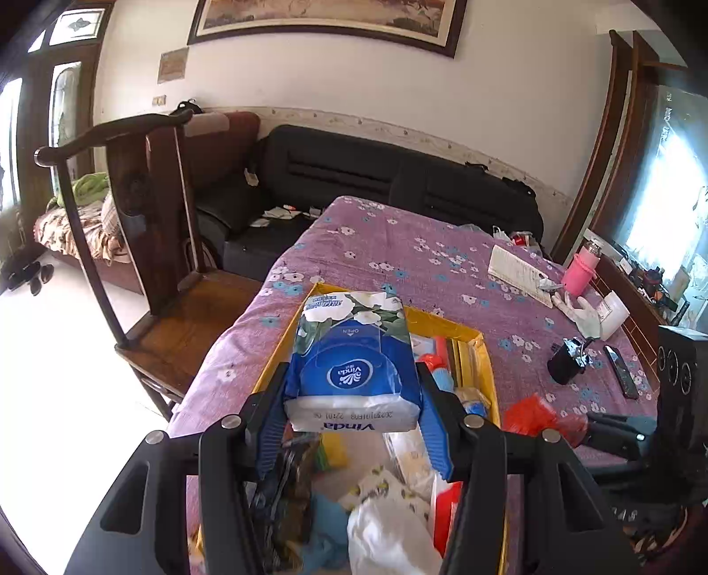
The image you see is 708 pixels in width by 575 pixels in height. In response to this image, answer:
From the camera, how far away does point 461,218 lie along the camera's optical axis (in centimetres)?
150.2

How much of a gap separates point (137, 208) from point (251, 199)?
88.8 centimetres

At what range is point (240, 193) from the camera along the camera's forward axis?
1273mm

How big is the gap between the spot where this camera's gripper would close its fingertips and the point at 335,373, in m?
0.026

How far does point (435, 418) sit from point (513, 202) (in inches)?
71.35

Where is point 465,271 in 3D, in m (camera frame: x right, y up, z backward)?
(0.244, 0.056, -0.554)

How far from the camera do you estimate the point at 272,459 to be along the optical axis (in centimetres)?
7.5

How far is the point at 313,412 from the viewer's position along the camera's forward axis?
9.6 centimetres

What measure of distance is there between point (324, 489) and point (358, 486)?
27 mm

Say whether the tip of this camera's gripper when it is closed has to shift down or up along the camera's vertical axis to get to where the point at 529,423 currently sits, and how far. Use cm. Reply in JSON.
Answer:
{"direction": "down", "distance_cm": 4.9}

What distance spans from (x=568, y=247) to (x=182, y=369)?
2.191m

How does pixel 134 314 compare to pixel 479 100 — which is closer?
pixel 134 314

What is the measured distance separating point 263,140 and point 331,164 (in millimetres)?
488

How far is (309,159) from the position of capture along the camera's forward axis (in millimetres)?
1444

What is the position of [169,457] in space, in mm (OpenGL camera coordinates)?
(-55, -48, -57)

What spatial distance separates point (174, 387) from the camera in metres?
0.481

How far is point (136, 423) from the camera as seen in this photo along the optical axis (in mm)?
745

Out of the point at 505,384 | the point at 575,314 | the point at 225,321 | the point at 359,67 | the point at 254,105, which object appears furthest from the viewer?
the point at 254,105

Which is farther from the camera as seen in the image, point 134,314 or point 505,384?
point 134,314

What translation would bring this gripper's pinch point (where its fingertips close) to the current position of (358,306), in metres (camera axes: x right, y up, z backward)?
(0.003, 0.030, -0.008)

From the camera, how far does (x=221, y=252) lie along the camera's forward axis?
1171 millimetres

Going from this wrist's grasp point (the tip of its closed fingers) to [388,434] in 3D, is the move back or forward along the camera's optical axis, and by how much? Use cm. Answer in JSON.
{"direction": "forward", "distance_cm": 9.4}

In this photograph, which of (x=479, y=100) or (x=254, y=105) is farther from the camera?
(x=254, y=105)

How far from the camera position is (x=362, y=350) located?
0.113 m

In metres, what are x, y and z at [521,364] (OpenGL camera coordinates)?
(0.268, -0.106, -0.363)

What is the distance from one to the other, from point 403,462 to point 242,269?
1148 millimetres

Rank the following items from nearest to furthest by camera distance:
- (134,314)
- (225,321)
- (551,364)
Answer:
1. (551,364)
2. (225,321)
3. (134,314)
